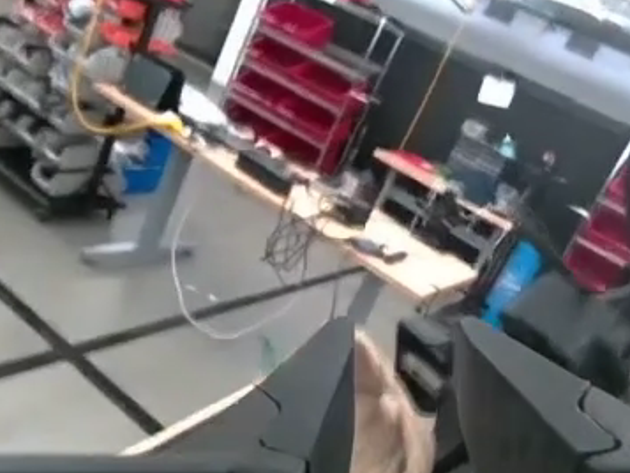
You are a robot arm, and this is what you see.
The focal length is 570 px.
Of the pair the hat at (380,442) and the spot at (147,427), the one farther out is the spot at (147,427).
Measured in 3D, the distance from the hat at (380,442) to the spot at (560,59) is 490 cm.
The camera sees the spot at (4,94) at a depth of 309 cm.
